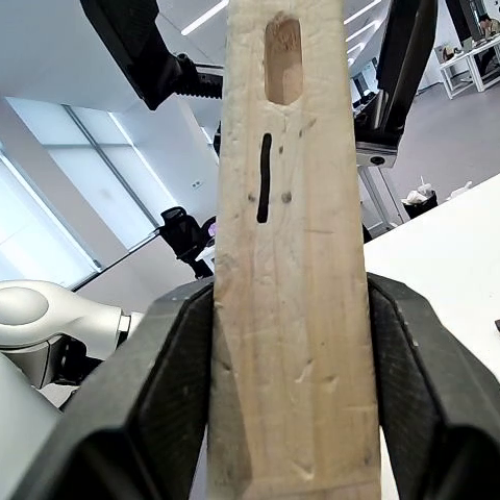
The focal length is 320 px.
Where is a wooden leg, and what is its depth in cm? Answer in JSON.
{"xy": [295, 434], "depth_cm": 6.8}
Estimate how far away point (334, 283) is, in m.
0.07
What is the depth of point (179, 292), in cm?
7.3
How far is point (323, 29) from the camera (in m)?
0.09
